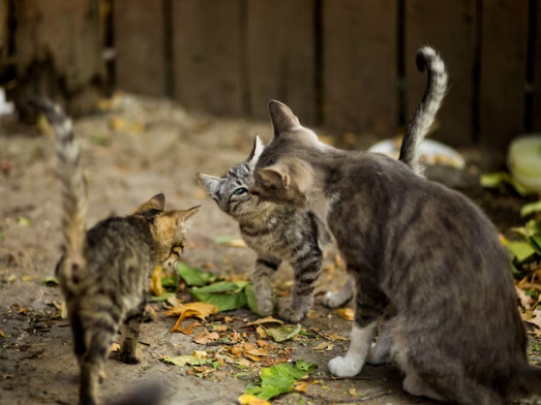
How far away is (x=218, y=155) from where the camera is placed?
784 centimetres

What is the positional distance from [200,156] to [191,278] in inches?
101

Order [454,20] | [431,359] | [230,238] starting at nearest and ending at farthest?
1. [431,359]
2. [230,238]
3. [454,20]

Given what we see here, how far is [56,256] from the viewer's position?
5.83 metres

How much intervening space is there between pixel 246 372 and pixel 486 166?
3993 mm

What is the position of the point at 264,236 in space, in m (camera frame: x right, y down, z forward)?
(-0.04, 0.21, 5.03)

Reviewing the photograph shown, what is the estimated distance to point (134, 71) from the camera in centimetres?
875

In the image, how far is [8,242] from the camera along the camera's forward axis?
238 inches

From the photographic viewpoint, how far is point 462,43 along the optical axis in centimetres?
749

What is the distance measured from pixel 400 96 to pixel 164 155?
2445 mm

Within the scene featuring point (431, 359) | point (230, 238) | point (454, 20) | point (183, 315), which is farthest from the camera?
point (454, 20)

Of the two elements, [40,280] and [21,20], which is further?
[21,20]

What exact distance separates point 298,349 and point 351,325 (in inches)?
20.0

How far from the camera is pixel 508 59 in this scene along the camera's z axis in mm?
7315

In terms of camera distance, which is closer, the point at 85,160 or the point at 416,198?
the point at 416,198

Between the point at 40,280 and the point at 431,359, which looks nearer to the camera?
the point at 431,359

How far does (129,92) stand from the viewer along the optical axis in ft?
29.1

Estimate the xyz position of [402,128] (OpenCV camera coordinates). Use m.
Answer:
(1.34, -0.75, 7.98)

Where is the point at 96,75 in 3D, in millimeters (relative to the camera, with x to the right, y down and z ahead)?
(-1853, -1351, 8381)

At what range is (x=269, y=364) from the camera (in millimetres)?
4451

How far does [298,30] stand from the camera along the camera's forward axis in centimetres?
820

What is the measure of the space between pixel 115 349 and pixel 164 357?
325 mm

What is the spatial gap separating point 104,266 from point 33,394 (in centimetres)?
76
